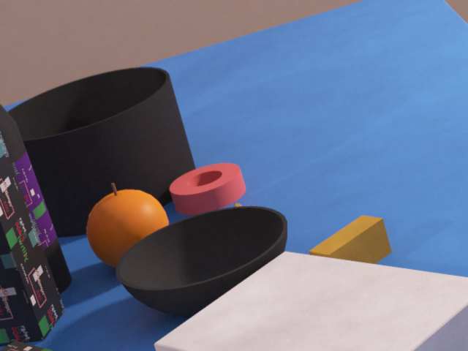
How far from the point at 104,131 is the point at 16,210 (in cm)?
17.8

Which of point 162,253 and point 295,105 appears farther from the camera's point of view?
point 295,105

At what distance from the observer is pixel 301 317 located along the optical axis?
84.8cm

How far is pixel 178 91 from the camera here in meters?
1.536

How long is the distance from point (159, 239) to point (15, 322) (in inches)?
4.86

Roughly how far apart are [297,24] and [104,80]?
1.352 feet

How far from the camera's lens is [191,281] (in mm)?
1029

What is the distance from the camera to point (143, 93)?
51.37 inches

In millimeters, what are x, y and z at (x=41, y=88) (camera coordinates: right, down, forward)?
(-540, -243, 3830)

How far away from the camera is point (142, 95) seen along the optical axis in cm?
130.7

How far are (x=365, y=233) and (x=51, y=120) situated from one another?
450 millimetres

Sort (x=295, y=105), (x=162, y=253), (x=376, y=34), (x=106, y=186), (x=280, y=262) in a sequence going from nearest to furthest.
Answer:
(x=280, y=262)
(x=162, y=253)
(x=106, y=186)
(x=295, y=105)
(x=376, y=34)

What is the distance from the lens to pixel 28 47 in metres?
3.788

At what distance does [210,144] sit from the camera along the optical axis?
1332mm

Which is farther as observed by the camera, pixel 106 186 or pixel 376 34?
pixel 376 34

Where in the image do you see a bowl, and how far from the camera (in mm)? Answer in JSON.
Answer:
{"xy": [201, 257], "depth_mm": 1041}

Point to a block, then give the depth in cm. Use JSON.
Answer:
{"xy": [357, 242], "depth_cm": 96.3}

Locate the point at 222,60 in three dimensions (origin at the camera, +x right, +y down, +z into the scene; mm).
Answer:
(-13, -135, 1608)

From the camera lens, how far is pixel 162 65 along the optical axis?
5.461ft
